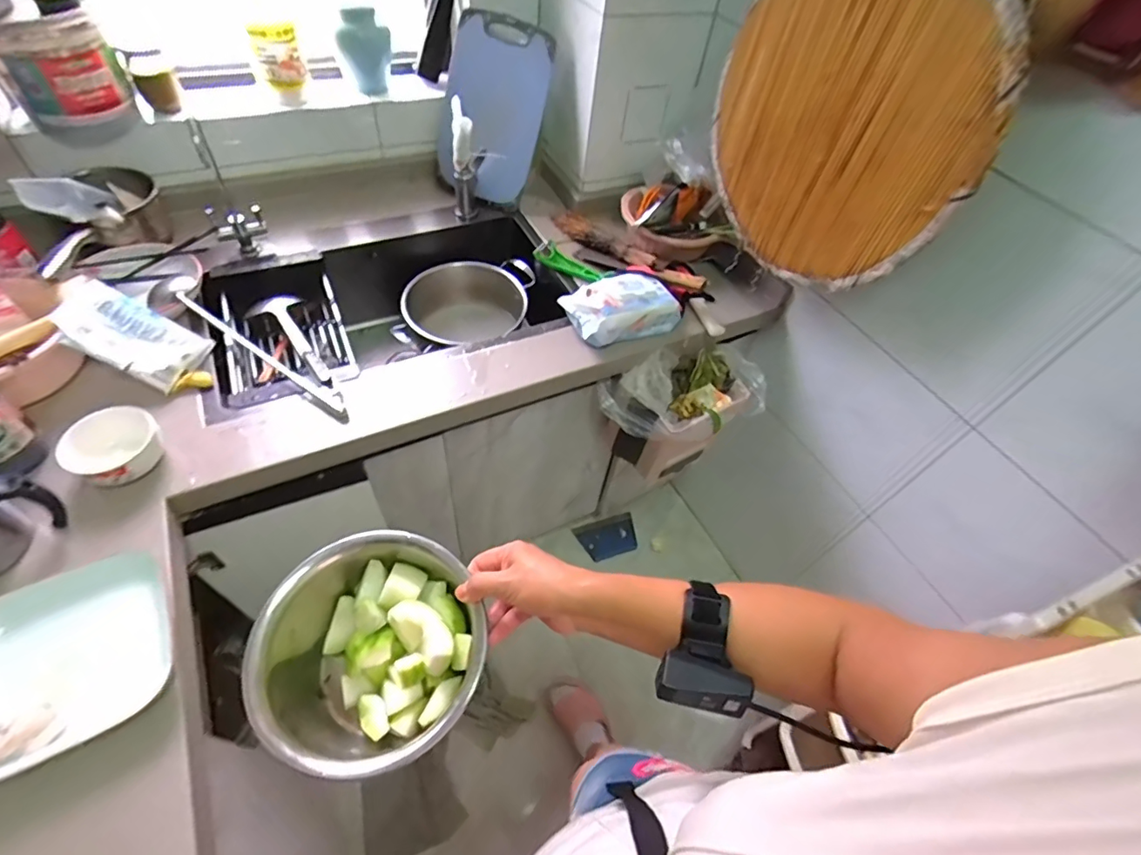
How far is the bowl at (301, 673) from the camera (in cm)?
47.6
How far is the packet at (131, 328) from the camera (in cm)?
77.5
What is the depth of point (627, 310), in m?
0.894
